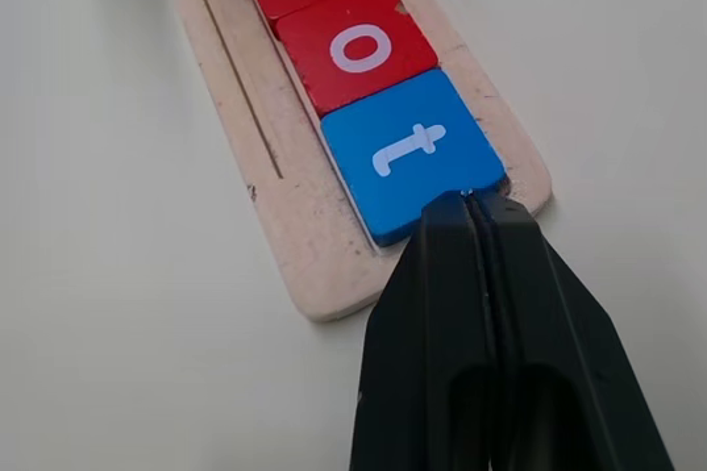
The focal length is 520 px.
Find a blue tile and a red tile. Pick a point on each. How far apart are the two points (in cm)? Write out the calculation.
Blue tile: at (408, 145), depth ≈ 11.3 cm
Red tile: at (356, 44), depth ≈ 12.6 cm
Gap across the image ≈ 2.8 cm
Depth gap = 12.6 - 11.3 = 1.3 cm
Total distance = √(gap across the image² + depth gap²) = √(2.8² + 1.3²) = 3.1 cm
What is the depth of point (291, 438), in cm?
10.0
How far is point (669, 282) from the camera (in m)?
0.11
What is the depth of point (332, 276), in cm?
10.7
